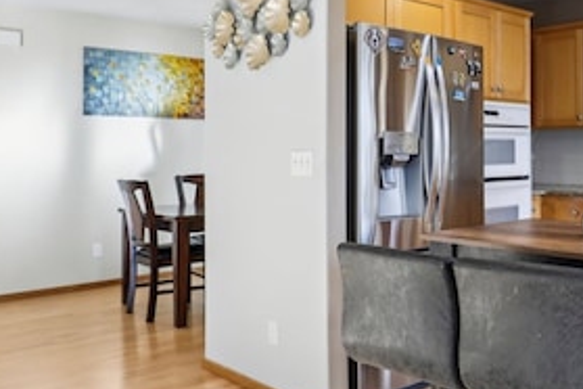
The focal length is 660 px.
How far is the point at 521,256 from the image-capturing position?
207 cm

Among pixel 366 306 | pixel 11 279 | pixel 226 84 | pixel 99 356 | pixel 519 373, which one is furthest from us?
pixel 11 279

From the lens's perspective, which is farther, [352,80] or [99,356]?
[99,356]

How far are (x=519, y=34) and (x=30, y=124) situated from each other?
4.07 metres

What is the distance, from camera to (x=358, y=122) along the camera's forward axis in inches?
118

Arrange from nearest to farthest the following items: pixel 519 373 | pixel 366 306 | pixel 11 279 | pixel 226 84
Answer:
pixel 519 373 < pixel 366 306 < pixel 226 84 < pixel 11 279

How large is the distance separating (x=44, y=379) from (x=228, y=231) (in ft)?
4.19

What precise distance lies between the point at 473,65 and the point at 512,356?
86.6 inches

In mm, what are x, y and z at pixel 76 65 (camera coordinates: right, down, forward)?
(-1790, -1122, 6142)

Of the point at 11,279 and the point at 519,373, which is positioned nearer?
the point at 519,373

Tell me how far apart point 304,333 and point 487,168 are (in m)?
1.50

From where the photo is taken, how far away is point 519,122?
4073 millimetres

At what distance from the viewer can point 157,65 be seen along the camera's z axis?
6556 millimetres

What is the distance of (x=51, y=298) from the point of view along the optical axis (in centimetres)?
604

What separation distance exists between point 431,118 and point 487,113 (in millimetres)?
783

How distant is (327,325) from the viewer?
295 centimetres

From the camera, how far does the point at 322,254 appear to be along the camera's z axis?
2940mm

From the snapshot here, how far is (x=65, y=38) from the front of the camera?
6.10 meters

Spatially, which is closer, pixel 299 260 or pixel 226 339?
pixel 299 260

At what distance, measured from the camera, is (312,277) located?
302cm

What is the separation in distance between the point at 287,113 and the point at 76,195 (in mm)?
3606

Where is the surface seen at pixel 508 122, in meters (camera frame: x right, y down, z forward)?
(1.37, -0.45, 3.98)

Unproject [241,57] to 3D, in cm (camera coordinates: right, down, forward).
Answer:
(-23, -70, 343)
